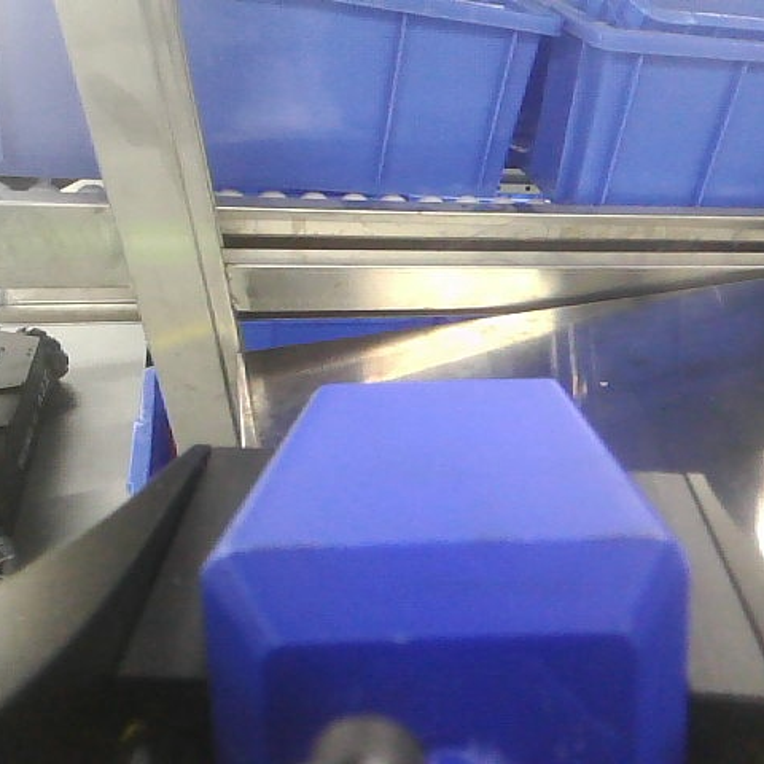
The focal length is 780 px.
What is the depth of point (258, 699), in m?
0.06
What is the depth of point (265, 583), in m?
0.07
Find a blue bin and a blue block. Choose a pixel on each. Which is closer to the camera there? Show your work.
Blue bin: pixel (656, 118), depth ~ 66.4 cm
Blue block: pixel (443, 564), depth ~ 6.8 cm
Depths: 6.8 < 66.4
Closer: blue block
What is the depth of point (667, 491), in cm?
10.9
